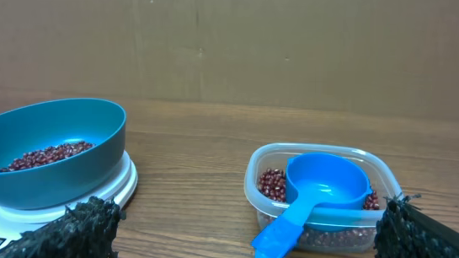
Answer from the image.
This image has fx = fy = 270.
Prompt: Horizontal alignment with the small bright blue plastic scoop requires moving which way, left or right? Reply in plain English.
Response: For the small bright blue plastic scoop, it's right.

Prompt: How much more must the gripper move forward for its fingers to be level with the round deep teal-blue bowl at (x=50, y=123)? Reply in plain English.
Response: 25.9 cm ahead.

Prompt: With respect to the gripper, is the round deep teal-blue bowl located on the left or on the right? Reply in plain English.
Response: I'd say left.

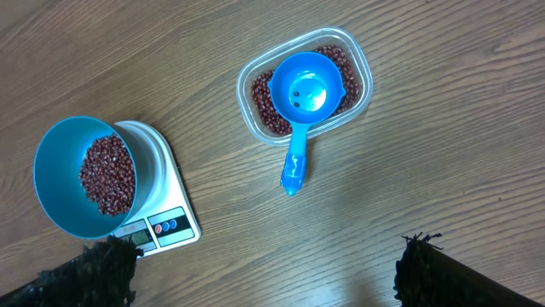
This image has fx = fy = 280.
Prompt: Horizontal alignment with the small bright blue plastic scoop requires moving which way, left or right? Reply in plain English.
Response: For the small bright blue plastic scoop, it's right.

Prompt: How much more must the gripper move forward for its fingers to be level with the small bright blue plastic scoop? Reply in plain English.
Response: 30.4 cm ahead.

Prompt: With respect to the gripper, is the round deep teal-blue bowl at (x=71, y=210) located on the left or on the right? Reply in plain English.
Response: I'd say left.

